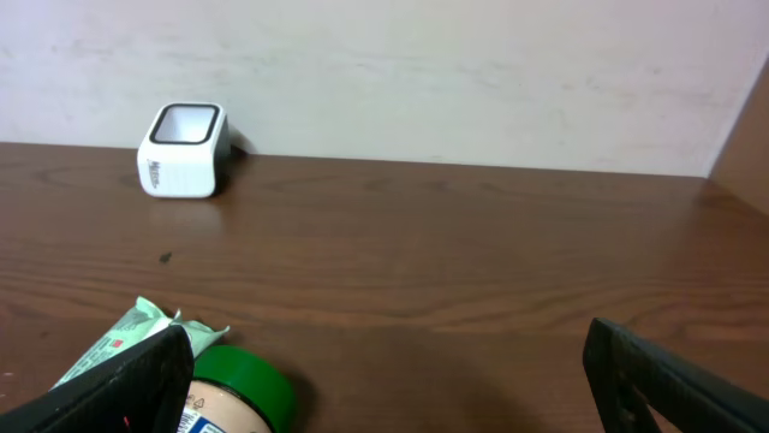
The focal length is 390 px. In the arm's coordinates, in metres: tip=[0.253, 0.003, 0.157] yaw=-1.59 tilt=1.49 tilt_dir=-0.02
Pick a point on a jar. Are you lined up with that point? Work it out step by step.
Jar: at (242, 398)
Going straight down, the gripper lands: below the image
Error right in the image: about -0.066 m
Error up in the image: about 0.060 m
Image right, in the arm's axes = (cos(yaw), sin(yaw)) = (cos(-1.59), sin(-1.59)) = (-0.019, -1.000)
Image up, in the arm's axes = (-sin(yaw), cos(yaw)) = (1.000, -0.019)
Move = error right * image right + error up * image up = -0.066 * (-0.019, -1.000) + 0.060 * (1.000, -0.019) = (0.061, 0.065) m
Goal = tip + move = (0.253, 0.003) + (0.061, 0.065) = (0.314, 0.068) m
Distance to move = sqrt(0.061^2 + 0.065^2) = 0.089 m
Lined up (within 0.02 m)? 0.089 >= 0.02, so no
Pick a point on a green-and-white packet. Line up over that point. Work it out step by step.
Green-and-white packet: at (145, 320)
Going straight down, the gripper lands: below the image
Error right in the image: about -0.163 m
Error up in the image: about 0.136 m
Image right, in the arm's axes = (cos(yaw), sin(yaw)) = (cos(-1.59), sin(-1.59)) = (-0.019, -1.000)
Image up, in the arm's axes = (-sin(yaw), cos(yaw)) = (1.000, -0.019)
Move = error right * image right + error up * image up = -0.163 * (-0.019, -1.000) + 0.136 * (1.000, -0.019) = (0.139, 0.160) m
Goal = tip + move = (0.253, 0.003) + (0.139, 0.160) = (0.392, 0.163) m
Distance to move = sqrt(0.139^2 + 0.160^2) = 0.212 m
Lined up already (within 0.02 m)? 0.212 >= 0.02, so no
